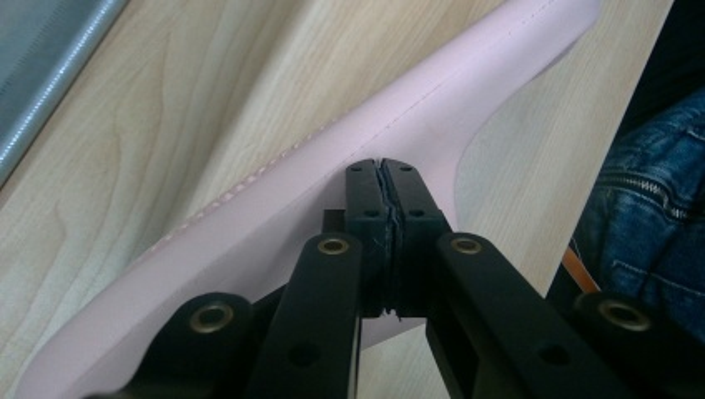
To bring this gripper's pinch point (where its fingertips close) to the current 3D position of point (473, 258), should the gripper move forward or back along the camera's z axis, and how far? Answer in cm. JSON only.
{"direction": "back", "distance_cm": 3.9}

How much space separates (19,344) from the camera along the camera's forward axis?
175mm

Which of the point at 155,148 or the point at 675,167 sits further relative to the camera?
the point at 675,167

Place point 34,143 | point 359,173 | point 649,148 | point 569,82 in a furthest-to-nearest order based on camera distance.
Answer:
point 649,148, point 569,82, point 34,143, point 359,173

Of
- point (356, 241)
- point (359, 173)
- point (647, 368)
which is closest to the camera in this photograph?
point (647, 368)

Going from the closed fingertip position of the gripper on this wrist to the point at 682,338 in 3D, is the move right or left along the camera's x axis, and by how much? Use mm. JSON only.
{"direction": "right", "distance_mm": 41}

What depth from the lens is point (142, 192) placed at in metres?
0.19

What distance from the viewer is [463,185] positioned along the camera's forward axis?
20.8 centimetres

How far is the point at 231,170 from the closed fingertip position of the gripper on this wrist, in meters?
0.11

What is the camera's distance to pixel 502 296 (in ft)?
0.21

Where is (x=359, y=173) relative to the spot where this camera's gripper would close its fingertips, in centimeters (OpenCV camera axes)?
(-0.8, -1.5, 0.4)

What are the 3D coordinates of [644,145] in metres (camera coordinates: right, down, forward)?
(0.209, -0.038, 0.254)

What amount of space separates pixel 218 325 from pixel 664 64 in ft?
1.17

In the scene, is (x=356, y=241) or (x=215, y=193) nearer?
(x=356, y=241)

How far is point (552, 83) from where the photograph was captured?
221mm

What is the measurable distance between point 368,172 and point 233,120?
111mm

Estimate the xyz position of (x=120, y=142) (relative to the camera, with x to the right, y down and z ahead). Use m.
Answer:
(-0.122, -0.030, 0.189)

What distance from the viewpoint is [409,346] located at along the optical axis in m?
0.20

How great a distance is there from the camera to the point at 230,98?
19.8cm

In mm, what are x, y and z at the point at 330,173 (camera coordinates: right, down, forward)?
(-7, -9, 126)

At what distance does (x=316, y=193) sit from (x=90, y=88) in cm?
15.4

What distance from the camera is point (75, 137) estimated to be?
0.615 feet

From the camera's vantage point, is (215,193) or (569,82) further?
(569,82)

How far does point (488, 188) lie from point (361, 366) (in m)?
0.12

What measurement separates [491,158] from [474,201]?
2.8 cm

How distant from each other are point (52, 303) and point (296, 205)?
152 mm

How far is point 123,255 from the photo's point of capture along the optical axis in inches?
7.25
